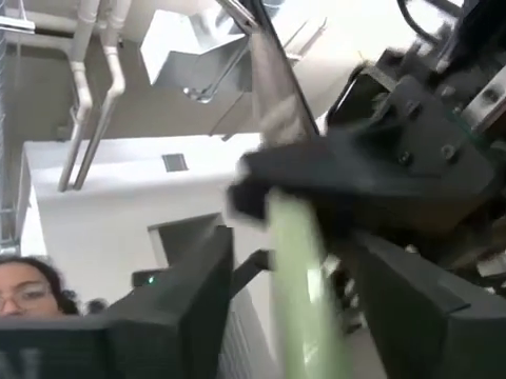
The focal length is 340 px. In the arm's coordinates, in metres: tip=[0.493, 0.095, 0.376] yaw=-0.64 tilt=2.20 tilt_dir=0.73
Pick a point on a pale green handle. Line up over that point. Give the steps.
Pale green handle: pixel (299, 284)
Going straight down, the gripper lands at: (298, 244)
Offset right in the image ≈ -0.005 m
Offset up in the image ≈ -0.014 m
Image right, in the arm's axes = (cos(yaw), sin(yaw)) = (cos(-0.64), sin(-0.64)) = (0.802, -0.597)
Image up, in the arm's axes = (-sin(yaw), cos(yaw)) = (0.597, 0.802)
Move = offset right × image right + offset up × image up = -0.005 × (0.802, -0.597) + (-0.014) × (0.597, 0.802) = (-0.012, -0.008) m
Goal = tip + move = (0.493, 0.095) + (-0.012, -0.008) = (0.481, 0.087) m
Distance to move = √((-0.012)² + (-0.008)²) = 0.014 m
Lined up already (within 0.02 m)? 0.014 < 0.02, so yes
